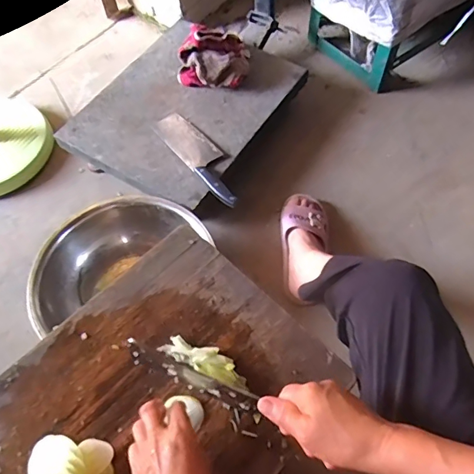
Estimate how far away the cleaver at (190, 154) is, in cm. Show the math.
Edge pixels: (158, 121), (236, 201)
Actual span ≈ 25.0 cm
Apparent span = √((236 - 158)² + (201 - 121)²) = 112 px
Focal length ≈ 460 px
Depth = focal length · actual span / apparent span = 460 · 25.0 / 112 = 102.7 cm
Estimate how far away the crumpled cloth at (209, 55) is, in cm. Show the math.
Edge pixels: (178, 55), (250, 55)
Actual span ≈ 17.5 cm
Apparent span = 250 - 178 = 72 px
Depth = focal length · actual span / apparent span = 460 · 17.5 / 72 = 111.8 cm
